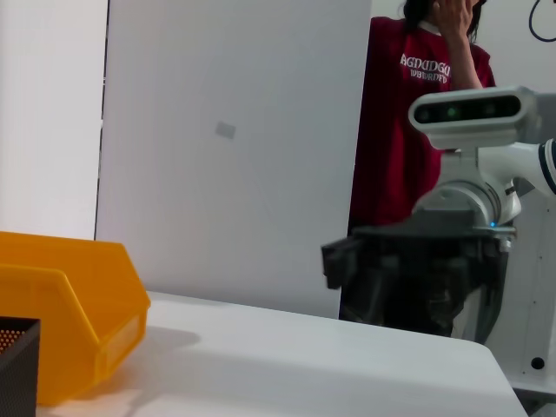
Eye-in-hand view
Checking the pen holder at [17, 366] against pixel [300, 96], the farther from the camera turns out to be pixel [300, 96].
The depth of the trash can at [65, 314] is 42.5 cm.
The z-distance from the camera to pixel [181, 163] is 84.1 cm.
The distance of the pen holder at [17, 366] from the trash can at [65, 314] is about 12.0 cm.
